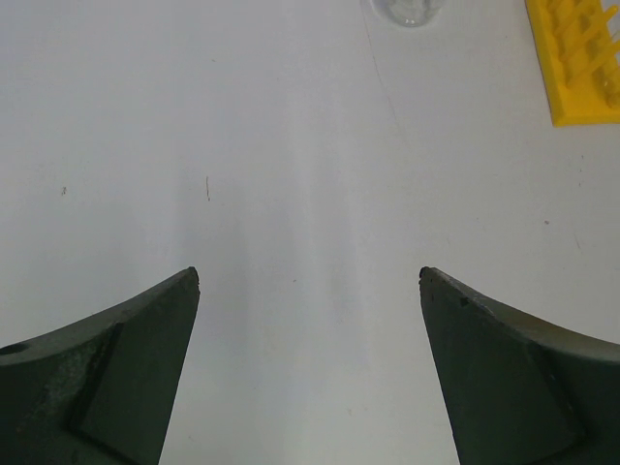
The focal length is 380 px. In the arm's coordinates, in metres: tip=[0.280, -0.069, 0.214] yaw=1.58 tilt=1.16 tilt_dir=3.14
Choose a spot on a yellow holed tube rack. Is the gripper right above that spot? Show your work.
Yellow holed tube rack: at (577, 47)
Where the gripper would land: (306, 316)
Offset right in the image ~ 0.281 m
Offset up in the image ~ 0.267 m
Image right, in the arm's axes = (cos(yaw), sin(yaw)) = (cos(1.58), sin(1.58)) = (-0.009, 1.000)
Image up, in the arm's axes = (-sin(yaw), cos(yaw)) = (-1.000, -0.009)
Move = offset right * image right + offset up * image up = 0.281 * (-0.009, 1.000) + 0.267 * (-1.000, -0.009) = (-0.270, 0.279) m
Goal = tip + move = (0.280, -0.069) + (-0.270, 0.279) = (0.010, 0.210) m
Distance to move = sqrt((-0.270)**2 + 0.279**2) = 0.388 m
Lined up (within 0.02 m)? 0.388 >= 0.02, so no
